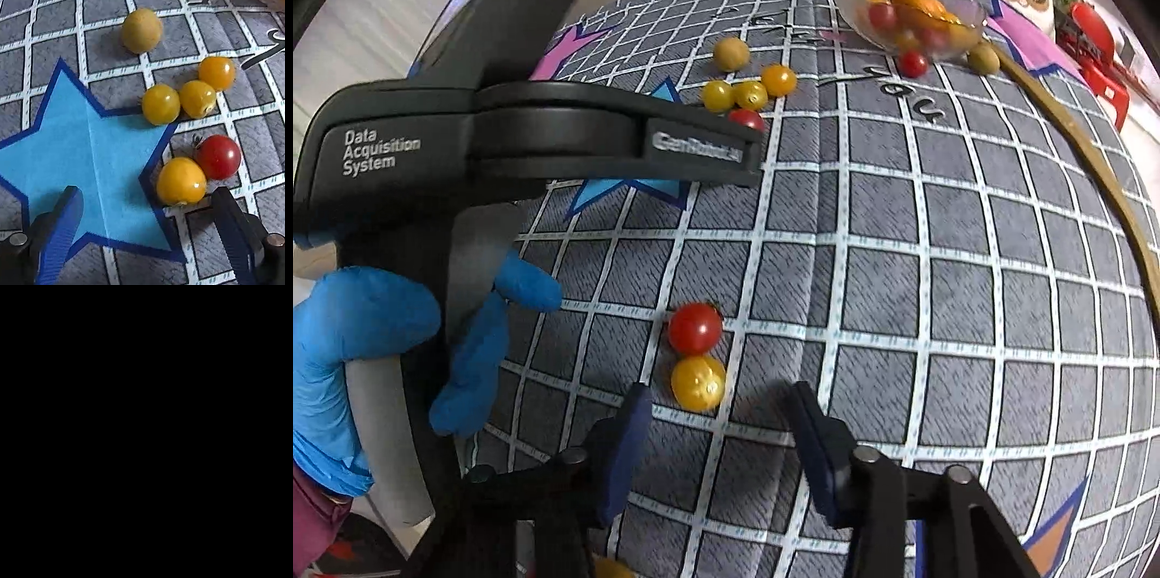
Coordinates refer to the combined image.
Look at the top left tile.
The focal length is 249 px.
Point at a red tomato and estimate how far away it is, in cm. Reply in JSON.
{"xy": [218, 156], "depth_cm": 11.3}
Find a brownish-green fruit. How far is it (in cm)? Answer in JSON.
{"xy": [142, 30], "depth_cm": 13.8}
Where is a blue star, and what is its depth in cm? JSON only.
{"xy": [86, 156], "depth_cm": 13.2}
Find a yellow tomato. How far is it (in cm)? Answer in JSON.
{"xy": [181, 180], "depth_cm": 10.8}
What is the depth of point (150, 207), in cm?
12.2
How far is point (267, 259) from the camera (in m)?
0.07
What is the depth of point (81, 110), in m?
0.14
